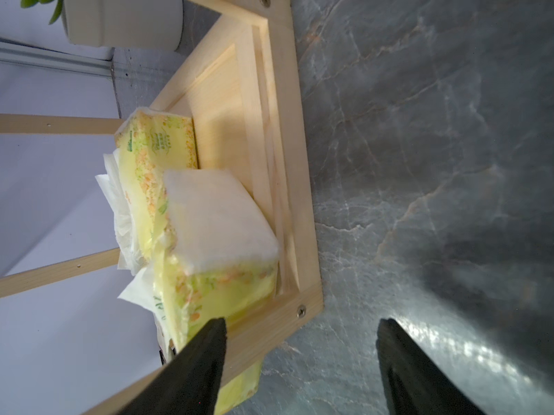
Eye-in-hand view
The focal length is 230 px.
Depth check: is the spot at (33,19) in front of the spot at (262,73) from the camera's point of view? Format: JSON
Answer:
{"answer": false}
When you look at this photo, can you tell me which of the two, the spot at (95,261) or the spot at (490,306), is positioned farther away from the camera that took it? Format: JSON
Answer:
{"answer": "spot at (95,261)"}
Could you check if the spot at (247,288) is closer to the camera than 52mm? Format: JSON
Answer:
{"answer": false}
